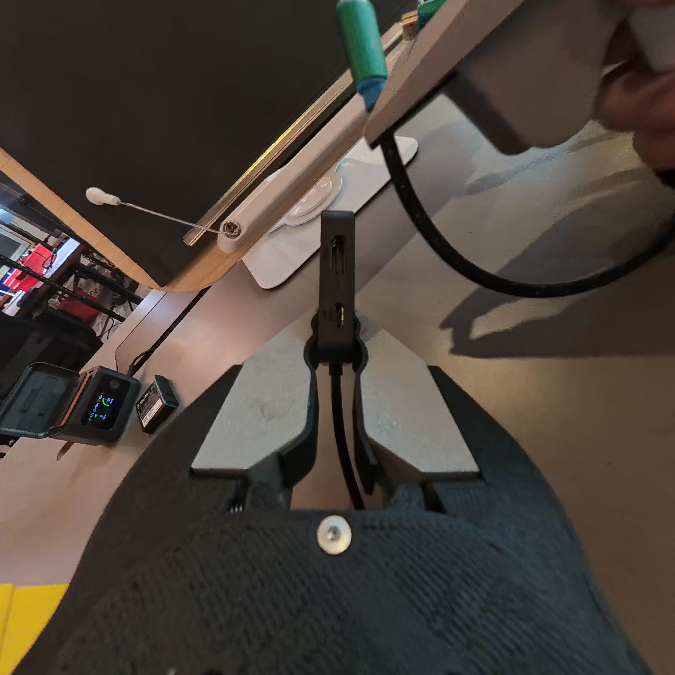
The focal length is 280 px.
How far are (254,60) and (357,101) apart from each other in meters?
0.074

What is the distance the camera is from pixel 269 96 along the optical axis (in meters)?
0.194

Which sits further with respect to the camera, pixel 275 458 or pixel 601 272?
pixel 601 272

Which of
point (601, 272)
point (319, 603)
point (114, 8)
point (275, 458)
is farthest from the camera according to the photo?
point (114, 8)

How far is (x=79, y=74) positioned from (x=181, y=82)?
0.059 metres

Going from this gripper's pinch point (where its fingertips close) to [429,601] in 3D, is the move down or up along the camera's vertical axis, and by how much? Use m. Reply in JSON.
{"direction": "down", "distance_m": 0.054}

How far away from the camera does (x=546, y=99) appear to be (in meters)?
0.098

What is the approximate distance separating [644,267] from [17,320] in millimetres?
2187

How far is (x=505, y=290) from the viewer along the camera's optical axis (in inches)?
5.48

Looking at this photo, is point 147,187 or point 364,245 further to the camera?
point 364,245

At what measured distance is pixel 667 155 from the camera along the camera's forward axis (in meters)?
0.113

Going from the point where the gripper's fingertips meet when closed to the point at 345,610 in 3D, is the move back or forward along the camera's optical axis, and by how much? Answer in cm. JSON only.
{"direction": "back", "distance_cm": 11.1}

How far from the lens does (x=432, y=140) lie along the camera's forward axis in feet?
0.942

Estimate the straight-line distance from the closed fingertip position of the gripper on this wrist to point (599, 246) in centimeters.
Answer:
15.0

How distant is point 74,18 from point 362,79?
0.648ft

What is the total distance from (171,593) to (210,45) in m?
0.274

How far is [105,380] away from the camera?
12.37 inches

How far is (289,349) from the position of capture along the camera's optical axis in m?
0.102

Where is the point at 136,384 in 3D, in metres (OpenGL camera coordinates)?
(-0.243, -0.057, -0.342)

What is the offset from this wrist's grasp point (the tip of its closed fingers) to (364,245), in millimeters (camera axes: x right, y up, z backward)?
(25, 71, -109)

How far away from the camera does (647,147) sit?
4.58 inches

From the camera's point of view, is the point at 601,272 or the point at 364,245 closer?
the point at 601,272

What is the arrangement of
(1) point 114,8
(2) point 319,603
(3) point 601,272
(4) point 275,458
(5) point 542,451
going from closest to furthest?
(2) point 319,603, (4) point 275,458, (5) point 542,451, (3) point 601,272, (1) point 114,8

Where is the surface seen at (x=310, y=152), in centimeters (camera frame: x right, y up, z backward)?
(-1.8, 12.4, -19.0)

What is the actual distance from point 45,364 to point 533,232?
48.1 cm

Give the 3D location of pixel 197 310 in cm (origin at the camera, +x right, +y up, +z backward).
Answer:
(-18.5, 3.5, -37.3)

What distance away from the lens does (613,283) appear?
0.474 feet
